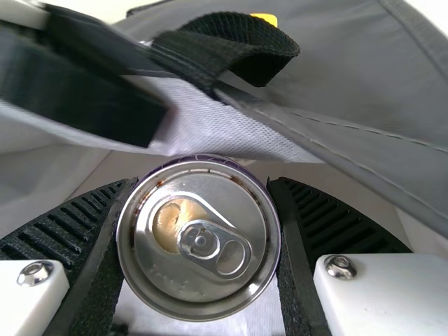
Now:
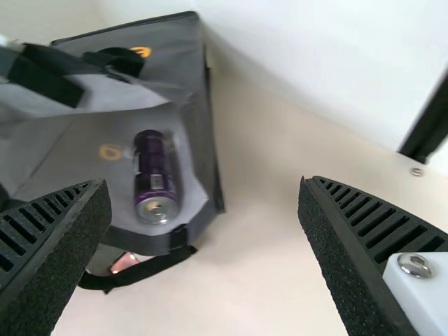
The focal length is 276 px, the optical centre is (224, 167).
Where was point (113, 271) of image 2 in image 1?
out of view
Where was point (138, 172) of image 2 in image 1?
hidden
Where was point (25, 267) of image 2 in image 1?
on the gripper
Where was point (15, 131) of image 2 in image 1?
[49, 168]
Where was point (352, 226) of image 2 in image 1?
on the gripper
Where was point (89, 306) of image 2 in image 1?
out of view
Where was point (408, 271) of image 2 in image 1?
on the gripper
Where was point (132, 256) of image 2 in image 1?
out of view
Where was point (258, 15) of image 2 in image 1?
out of view
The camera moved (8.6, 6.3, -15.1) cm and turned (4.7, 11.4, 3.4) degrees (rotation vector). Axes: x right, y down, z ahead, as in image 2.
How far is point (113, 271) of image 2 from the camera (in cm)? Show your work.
Same point in image 1: out of view, so can't triangulate
Estimated depth ≈ 38.7 cm
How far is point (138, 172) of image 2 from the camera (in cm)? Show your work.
Same point in image 1: hidden, so can't triangulate
Estimated depth ≈ 37.9 cm
